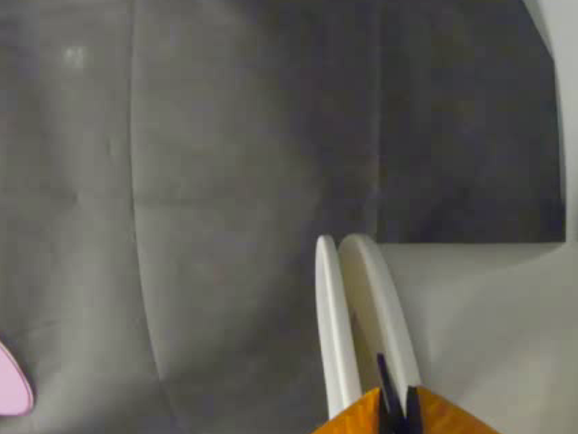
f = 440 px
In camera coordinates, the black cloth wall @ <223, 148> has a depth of 50.4cm.
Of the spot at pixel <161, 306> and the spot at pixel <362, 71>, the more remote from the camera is the spot at pixel <161, 306>.
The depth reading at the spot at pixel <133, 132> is 50.7cm.
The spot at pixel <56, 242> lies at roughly 55.2cm from the camera.
